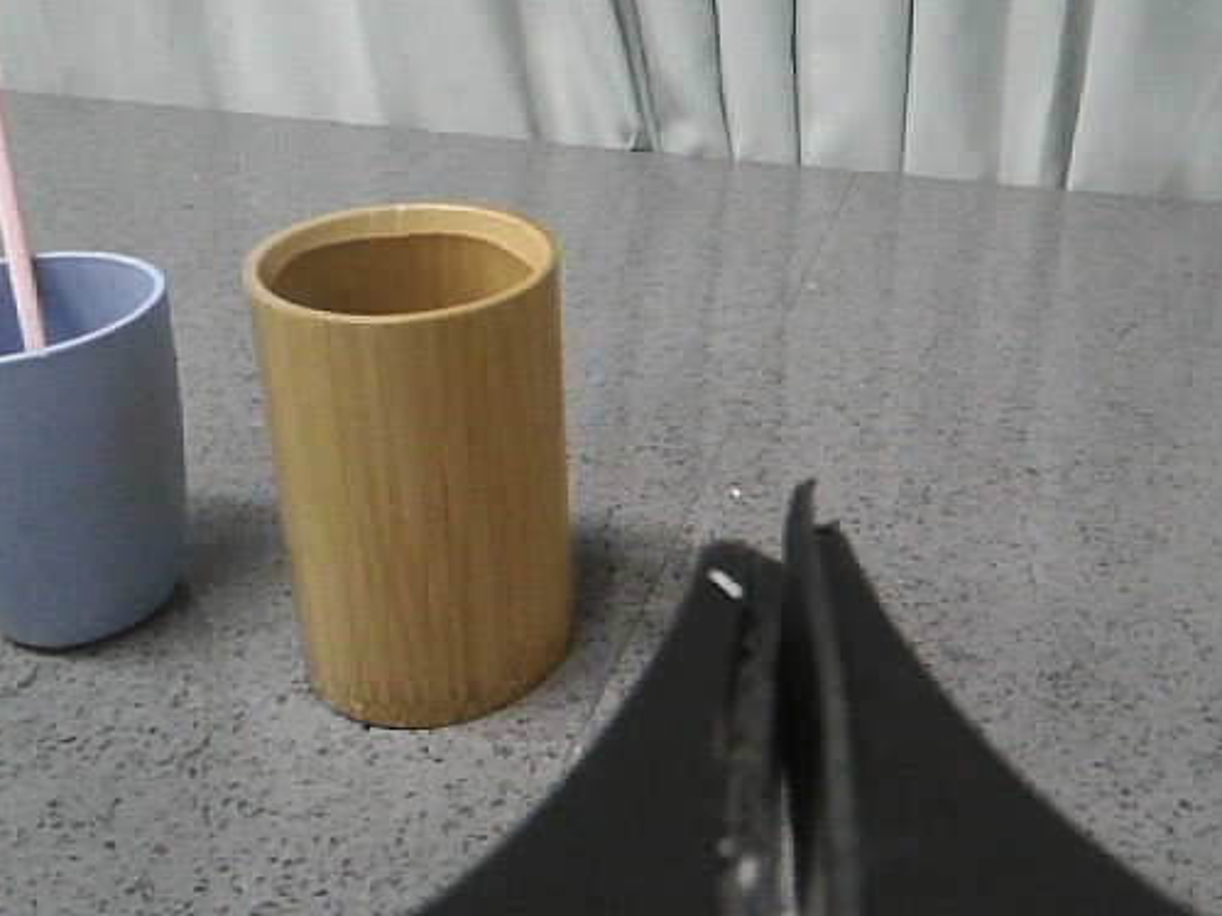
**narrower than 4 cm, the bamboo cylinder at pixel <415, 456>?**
No.

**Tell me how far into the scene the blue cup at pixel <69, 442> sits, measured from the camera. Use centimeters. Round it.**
Maybe 34 cm.

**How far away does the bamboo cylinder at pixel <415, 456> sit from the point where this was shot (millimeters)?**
Close to 309 mm.

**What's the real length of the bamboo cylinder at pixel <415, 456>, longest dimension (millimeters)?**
That's around 152 mm.

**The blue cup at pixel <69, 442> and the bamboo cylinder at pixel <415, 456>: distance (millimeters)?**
roughly 109 mm

